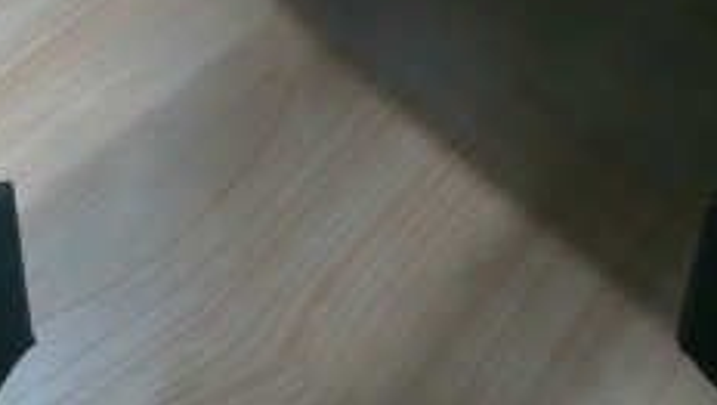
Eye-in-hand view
### Given 60 mm, is point (x=23, y=217) nearer the camera than that? Answer yes or no.
no

### Looking at this photo, what's the depth of point (x=326, y=344)?
136 mm

### Length of the straight line joining point (x=468, y=32) and point (x=109, y=397)?
118 mm

